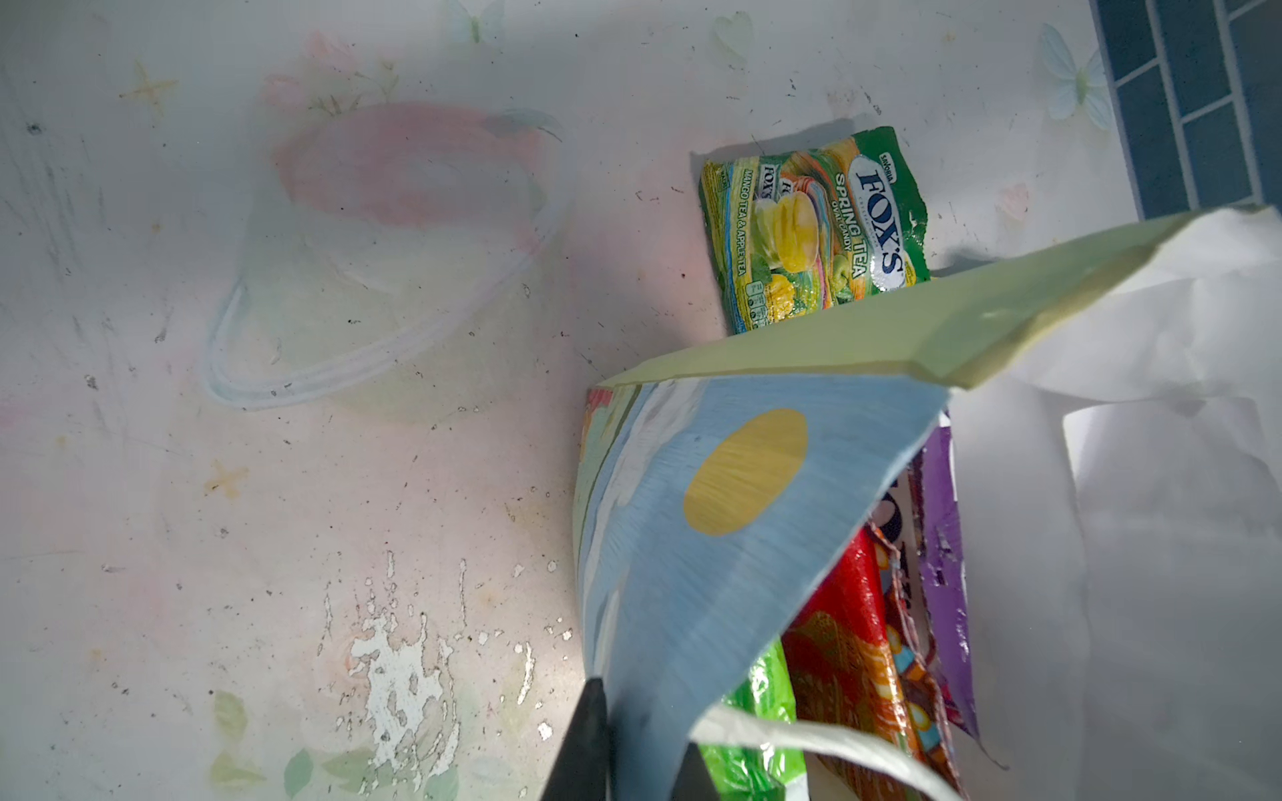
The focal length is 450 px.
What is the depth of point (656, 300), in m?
0.34
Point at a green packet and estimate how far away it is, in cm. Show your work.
Position in the image: (812, 218)
Edges: (712, 250), (921, 200)
Size in the image = sqrt((921 - 712)^2 + (250 - 200)^2) = 215 px
Actual size ≈ 16.1 cm
Distance = focal length * actual size / size in the image = 450 * 16.1 / 215 = 33.7 cm
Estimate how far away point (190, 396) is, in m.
0.27
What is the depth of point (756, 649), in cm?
6.5
